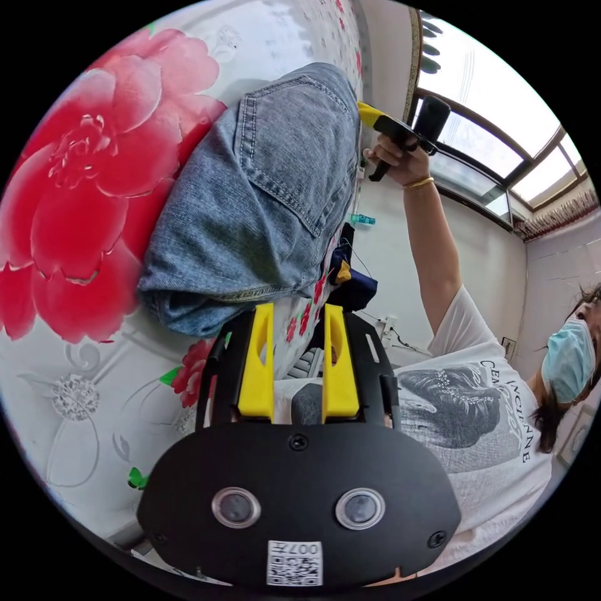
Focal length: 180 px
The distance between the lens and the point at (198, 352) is 151 millimetres.
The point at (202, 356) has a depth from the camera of 157 millimetres.
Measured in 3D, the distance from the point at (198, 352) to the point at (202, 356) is 9 millimetres.
